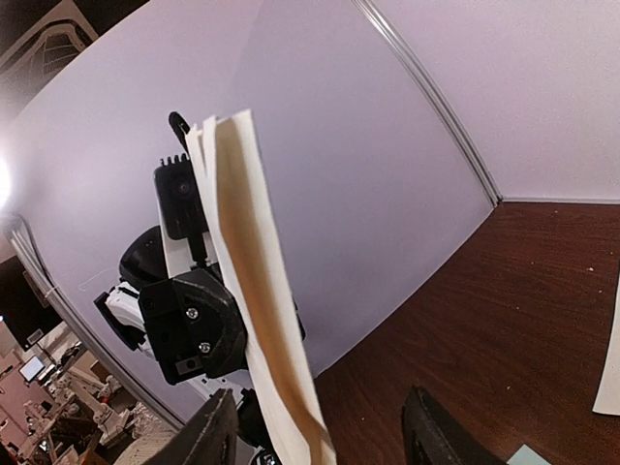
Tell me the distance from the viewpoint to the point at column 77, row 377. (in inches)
The point at column 77, row 377 appears at a camera distance of 38.3 inches.
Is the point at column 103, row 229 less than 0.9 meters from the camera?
yes
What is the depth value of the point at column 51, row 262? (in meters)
The depth of the point at column 51, row 262 is 0.568 meters.
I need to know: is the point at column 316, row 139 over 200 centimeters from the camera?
no
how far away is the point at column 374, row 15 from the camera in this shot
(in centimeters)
Measured from the camera, the point at column 374, row 15 is 70.7 centimeters away.
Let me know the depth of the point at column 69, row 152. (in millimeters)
The camera sees the point at column 69, row 152 at a depth of 565 millimeters.
